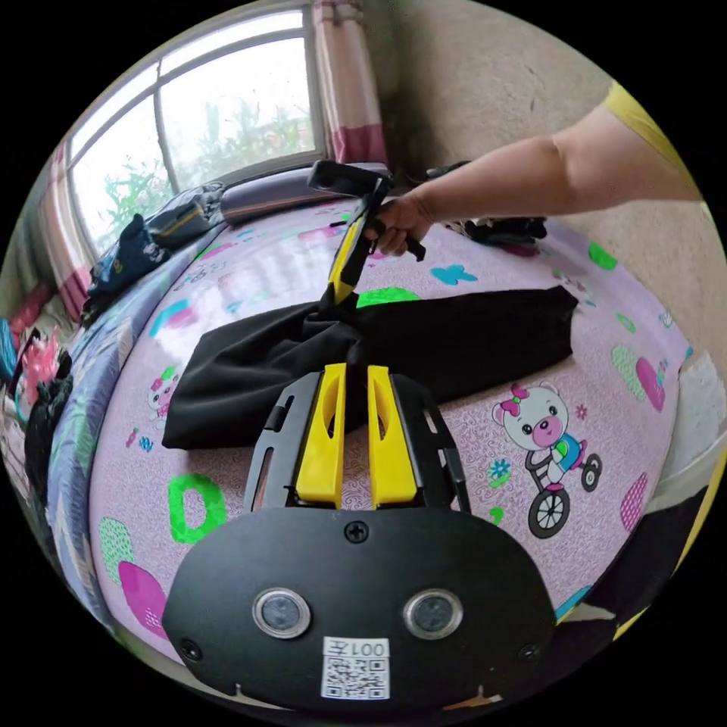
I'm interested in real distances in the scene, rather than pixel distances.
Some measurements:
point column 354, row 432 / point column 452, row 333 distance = 18cm
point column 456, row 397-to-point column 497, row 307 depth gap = 7cm
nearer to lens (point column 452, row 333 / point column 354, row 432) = point column 354, row 432
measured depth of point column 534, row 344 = 26cm
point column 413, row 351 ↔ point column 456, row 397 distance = 7cm
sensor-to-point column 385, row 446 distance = 8cm
